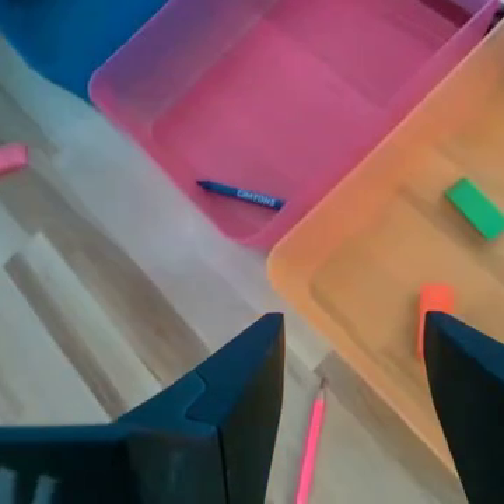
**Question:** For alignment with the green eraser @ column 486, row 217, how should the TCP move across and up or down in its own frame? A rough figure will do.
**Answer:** You'd move 11 cm right and 3 cm down.

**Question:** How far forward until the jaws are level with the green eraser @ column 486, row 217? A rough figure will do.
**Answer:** Looks like 21 cm.

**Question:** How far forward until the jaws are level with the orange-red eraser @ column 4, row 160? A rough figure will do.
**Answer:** Looks like 31 cm.

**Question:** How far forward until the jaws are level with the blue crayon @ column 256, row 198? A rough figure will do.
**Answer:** Looks like 25 cm.

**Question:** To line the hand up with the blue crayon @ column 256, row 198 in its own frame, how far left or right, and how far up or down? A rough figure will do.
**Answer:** Go 6 cm left and 3 cm down.

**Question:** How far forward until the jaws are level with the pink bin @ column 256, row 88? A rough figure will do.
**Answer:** Looks like 31 cm.

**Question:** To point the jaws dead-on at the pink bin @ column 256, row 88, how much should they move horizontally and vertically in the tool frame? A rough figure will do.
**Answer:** It's 6 cm left and 5 cm up in the gripper's frame.

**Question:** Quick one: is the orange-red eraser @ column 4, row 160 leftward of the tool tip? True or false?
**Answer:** true

